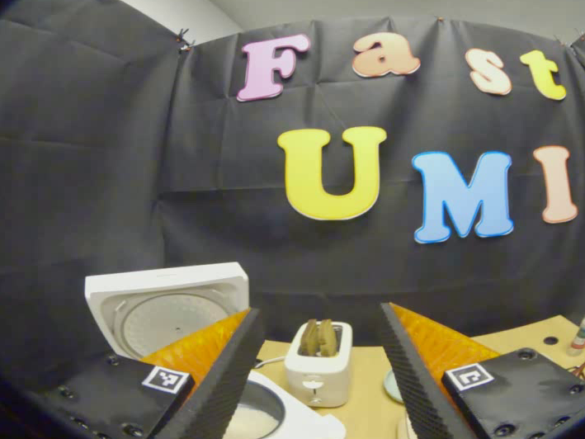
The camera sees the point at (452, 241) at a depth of 28.3 in.
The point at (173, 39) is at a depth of 36.0 in.
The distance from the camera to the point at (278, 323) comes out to 34.8 in.
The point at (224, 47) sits 37.2 in from the camera.
